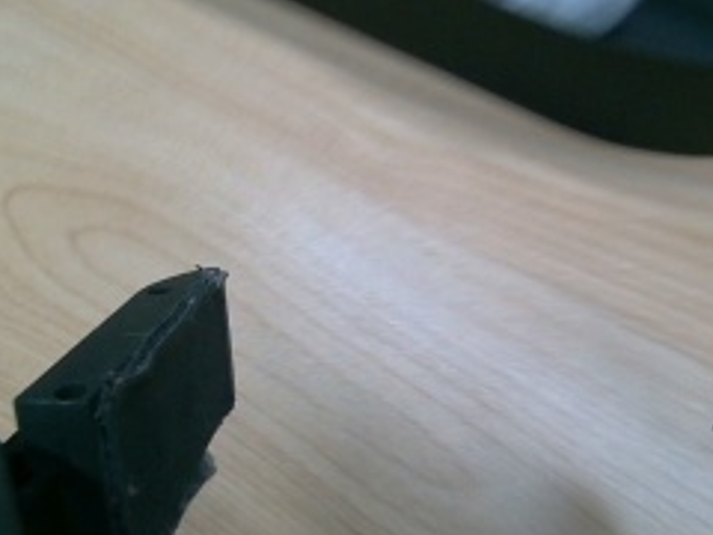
Operator: What depth does the camera see the tray wall located at <687, 105> at?
Robot: About 14.9 centimetres from the camera.
Operator: What depth does the camera see point <619, 509> at?
Robot: About 11.6 centimetres from the camera.
Operator: What depth does the camera see point <488, 530> at?
Robot: About 11.6 centimetres from the camera.
Operator: What depth does the camera see point <470, 188> at?
Robot: About 15.9 centimetres from the camera.
Operator: What depth does the camera see point <515, 423> at?
Robot: About 12.6 centimetres from the camera.
Operator: What depth does the camera see point <562, 322> at?
Robot: About 13.8 centimetres from the camera.
Operator: 30 centimetres: is point <554, 361> farther than that from the camera? Reply YES or NO.
Robot: NO.
Operator: Distance of point <470, 188> relative to the tray wall located at <687, 105>?
Robot: Roughly 5.6 centimetres in a straight line.
